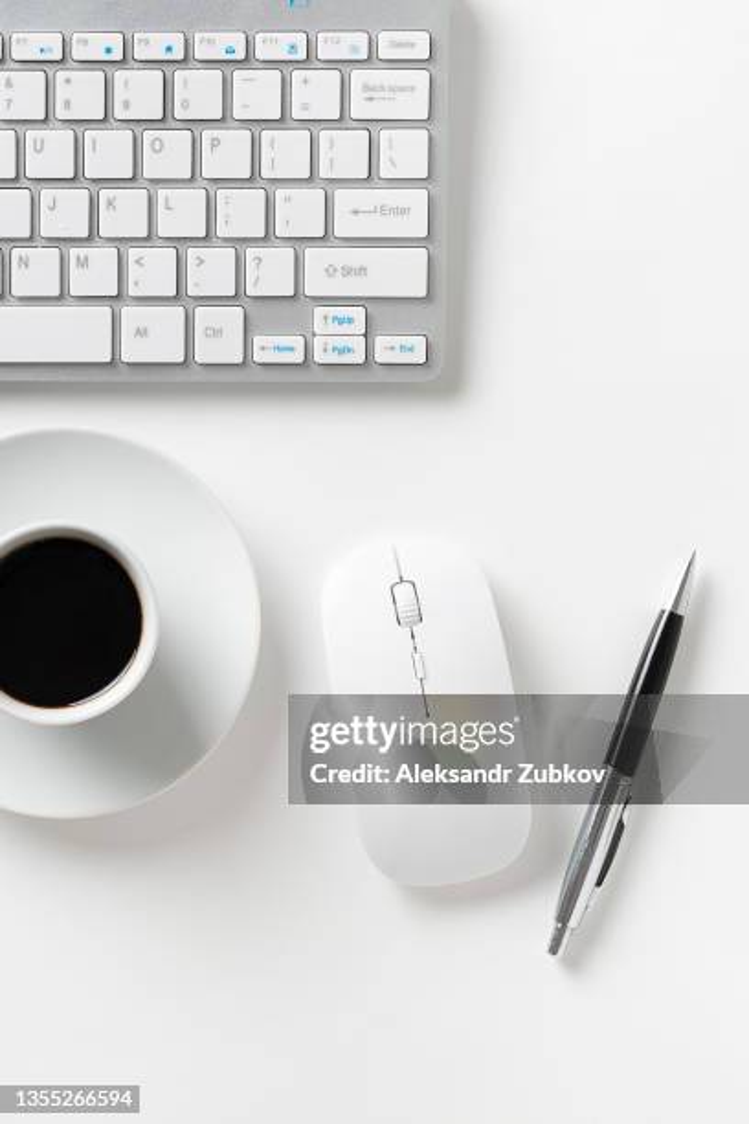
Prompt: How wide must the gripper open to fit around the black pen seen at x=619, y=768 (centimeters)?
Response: approx. 0.9cm

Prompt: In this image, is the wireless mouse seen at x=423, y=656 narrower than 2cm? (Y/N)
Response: N

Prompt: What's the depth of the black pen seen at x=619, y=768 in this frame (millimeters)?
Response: approx. 570mm

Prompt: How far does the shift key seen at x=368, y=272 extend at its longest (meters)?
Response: approx. 0.039m

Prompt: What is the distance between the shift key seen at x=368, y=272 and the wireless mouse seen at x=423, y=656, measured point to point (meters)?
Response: approx. 0.123m

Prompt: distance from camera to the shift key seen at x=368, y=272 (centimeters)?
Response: approx. 55.7cm

